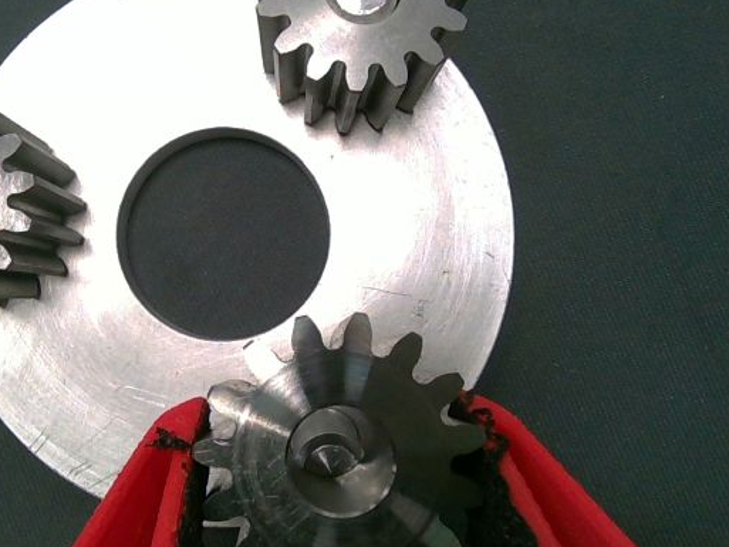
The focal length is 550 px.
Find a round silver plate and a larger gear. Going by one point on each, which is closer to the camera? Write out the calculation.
Round silver plate: at (145, 64), depth ≈ 13.6 cm
Larger gear: at (338, 448), depth ≈ 7.7 cm
Depths: 7.7 < 13.6
Answer: larger gear
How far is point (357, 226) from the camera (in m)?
0.13
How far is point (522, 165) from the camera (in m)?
0.14
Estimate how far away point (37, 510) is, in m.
0.14
